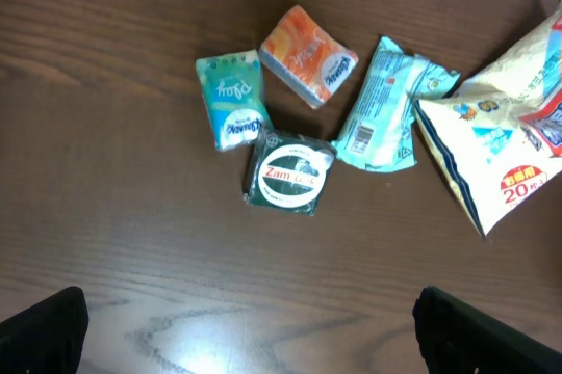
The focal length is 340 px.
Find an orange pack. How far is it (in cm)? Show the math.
Pixel: (312, 62)
Endpoints: (273, 29), (339, 85)
Apparent span = sqrt((339 - 273)^2 + (85 - 29)^2) = 87 px
Actual span ≈ 7.3 cm
Depth = focal length * actual span / apparent span = 340 * 7.3 / 87 = 28.5 cm
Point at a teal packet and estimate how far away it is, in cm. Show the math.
Pixel: (405, 78)
Endpoints: (364, 169), (420, 57)
Apparent span = sqrt((420 - 364)^2 + (169 - 57)^2) = 125 px
Actual span ≈ 11.0 cm
Depth = focal length * actual span / apparent span = 340 * 11.0 / 125 = 29.9 cm
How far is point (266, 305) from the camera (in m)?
0.312
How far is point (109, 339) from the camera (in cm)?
29.5
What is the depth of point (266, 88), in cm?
31.2
